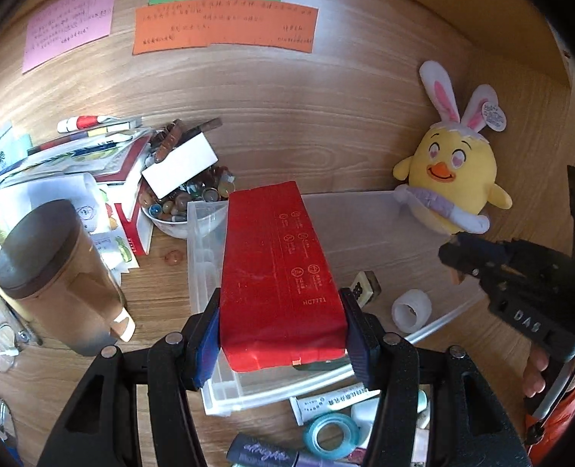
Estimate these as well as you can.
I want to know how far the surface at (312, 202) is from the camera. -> Around 22.8 cm.
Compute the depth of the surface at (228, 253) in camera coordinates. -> The depth is 12.7 cm.
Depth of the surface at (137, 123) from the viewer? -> I'd estimate 20.4 cm.
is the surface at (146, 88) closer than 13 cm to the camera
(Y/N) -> N.
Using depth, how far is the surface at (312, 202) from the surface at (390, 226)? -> Roughly 13.8 cm in a straight line.
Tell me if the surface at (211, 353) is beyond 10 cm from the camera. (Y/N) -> N.
